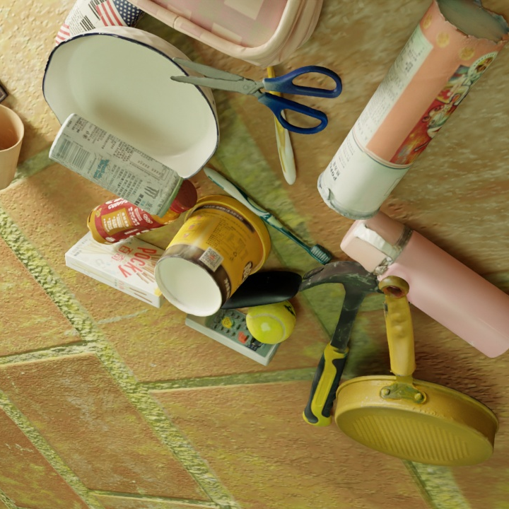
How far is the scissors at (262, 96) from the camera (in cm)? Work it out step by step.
Edge pixels: (170, 78), (341, 87)
Real span across the line of sight: about 17.2 cm
Span in pixels = sqrt((341 - 170)^2 + (87 - 78)^2) = 171 px
Focal length: about 650 px
Depth = focal length * real span / span in pixels = 650 * 17.2 / 171 = 65.4 cm
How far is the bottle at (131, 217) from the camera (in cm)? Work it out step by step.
Edge pixels: (88, 228), (197, 192)
Real span across the line of sight: about 15.0 cm
Span in pixels = sqrt((197 - 88)^2 + (228 - 192)^2) = 115 px
Depth = focal length * real span / span in pixels = 650 * 15.0 / 115 = 84.8 cm
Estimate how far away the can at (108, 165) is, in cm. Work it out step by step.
Edge pixels: (57, 132), (175, 197)
Real span across the line of sight: about 15.3 cm
Span in pixels = sqrt((175 - 57)^2 + (197 - 132)^2) = 135 px
Depth = focal length * real span / span in pixels = 650 * 15.3 / 135 = 73.7 cm
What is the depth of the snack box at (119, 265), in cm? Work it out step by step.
Edge pixels: (64, 254), (160, 298)
Real span across the line of sight: about 14.9 cm
Span in pixels = sqrt((160 - 64)^2 + (298 - 254)^2) = 106 px
Depth = focal length * real span / span in pixels = 650 * 14.9 / 106 = 91.4 cm
